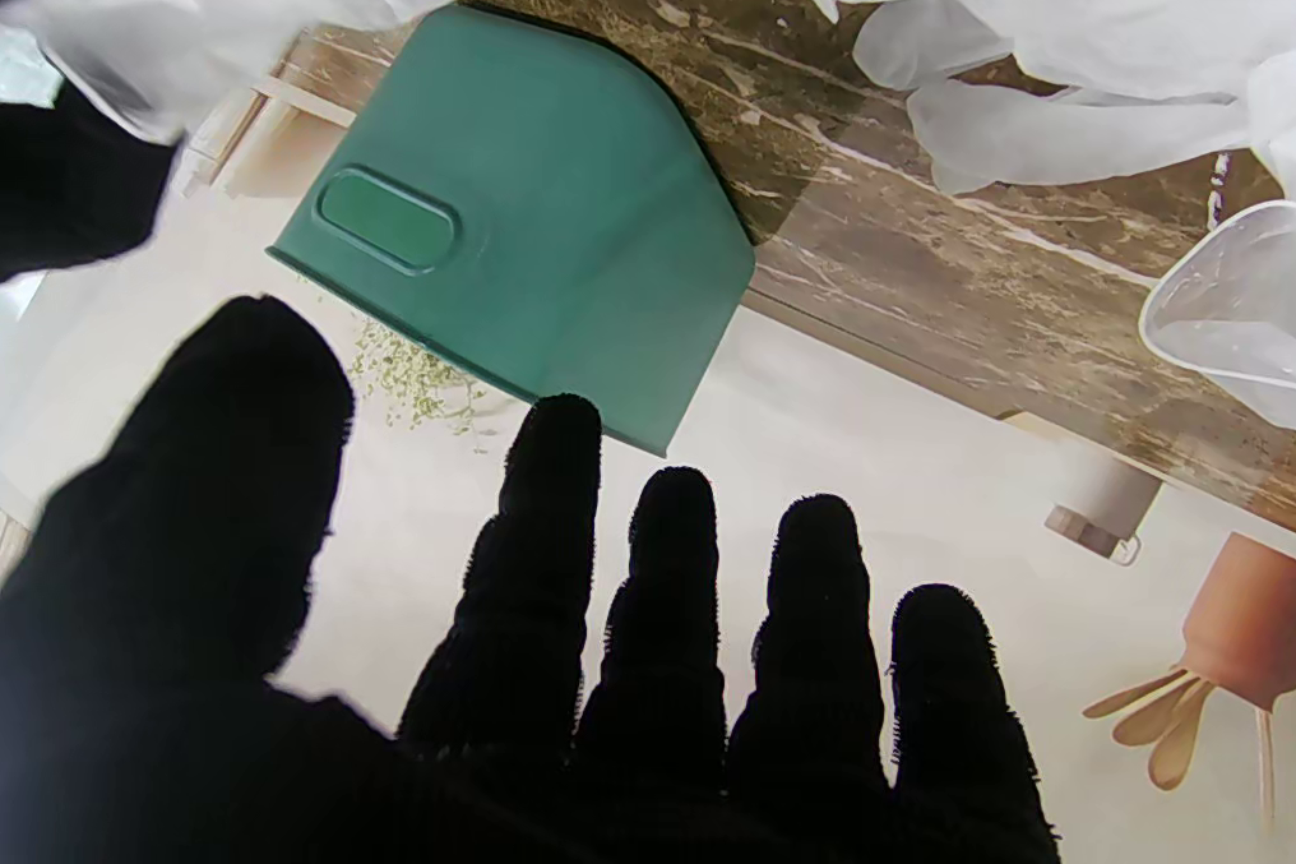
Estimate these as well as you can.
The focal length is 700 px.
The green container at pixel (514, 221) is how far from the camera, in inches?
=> roughly 10.9in
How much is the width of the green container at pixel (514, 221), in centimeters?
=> roughly 14.3cm
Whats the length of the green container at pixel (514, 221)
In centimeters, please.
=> roughly 23.6cm
